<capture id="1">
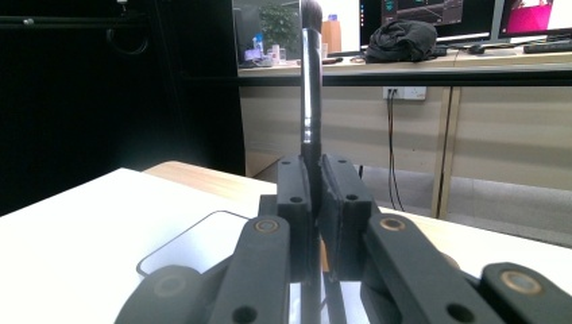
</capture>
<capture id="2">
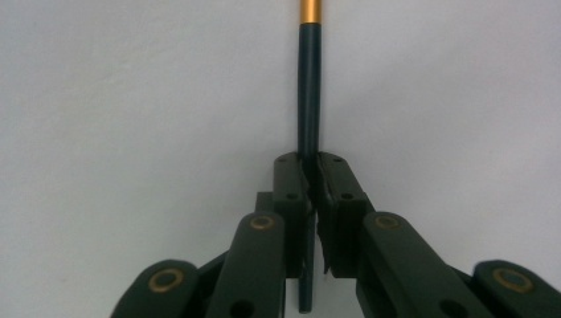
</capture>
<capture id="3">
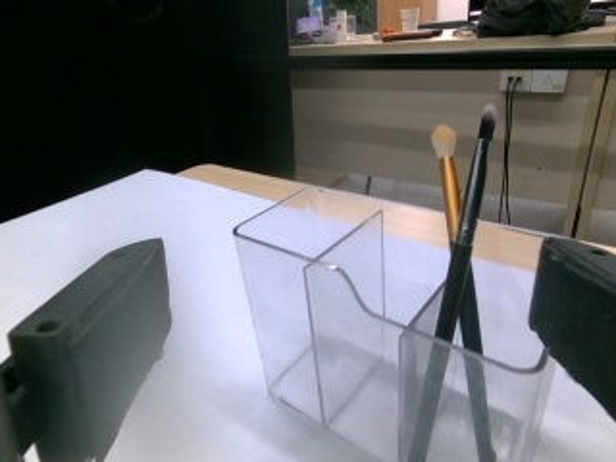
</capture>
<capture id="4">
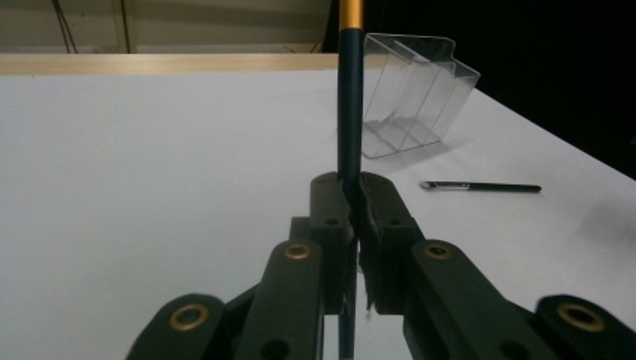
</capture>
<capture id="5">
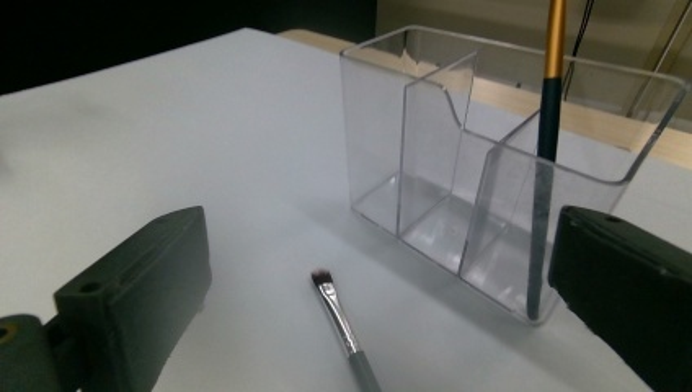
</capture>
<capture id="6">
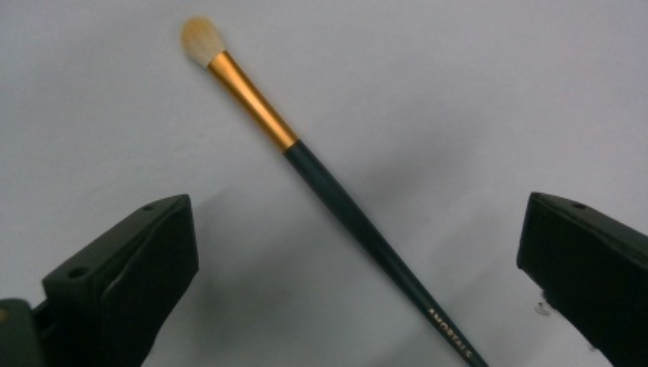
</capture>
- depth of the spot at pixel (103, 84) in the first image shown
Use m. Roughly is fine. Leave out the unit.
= 1.3
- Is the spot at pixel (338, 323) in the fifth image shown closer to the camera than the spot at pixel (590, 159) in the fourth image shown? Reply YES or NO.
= YES
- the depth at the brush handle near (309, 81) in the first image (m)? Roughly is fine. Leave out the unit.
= 0.1
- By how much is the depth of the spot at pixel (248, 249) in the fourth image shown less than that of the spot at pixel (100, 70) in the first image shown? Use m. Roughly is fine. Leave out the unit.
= 1.0
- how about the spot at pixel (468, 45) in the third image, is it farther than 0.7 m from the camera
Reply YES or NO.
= YES
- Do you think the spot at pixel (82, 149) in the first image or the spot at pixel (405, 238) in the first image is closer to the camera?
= spot at pixel (405, 238) in the first image
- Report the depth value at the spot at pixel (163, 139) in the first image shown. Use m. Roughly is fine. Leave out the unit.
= 1.5
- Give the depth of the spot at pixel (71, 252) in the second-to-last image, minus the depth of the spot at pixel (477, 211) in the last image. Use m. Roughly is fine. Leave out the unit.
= 0.1
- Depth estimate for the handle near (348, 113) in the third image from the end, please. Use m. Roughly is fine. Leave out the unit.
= 0.1
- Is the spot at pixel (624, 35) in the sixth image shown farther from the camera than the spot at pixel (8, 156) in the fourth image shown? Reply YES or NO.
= NO
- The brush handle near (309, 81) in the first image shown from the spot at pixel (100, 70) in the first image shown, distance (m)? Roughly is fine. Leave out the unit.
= 1.4
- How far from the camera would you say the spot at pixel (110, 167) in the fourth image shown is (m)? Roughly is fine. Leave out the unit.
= 0.2
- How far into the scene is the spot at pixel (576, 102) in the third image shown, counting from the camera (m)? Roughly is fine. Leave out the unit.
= 1.2
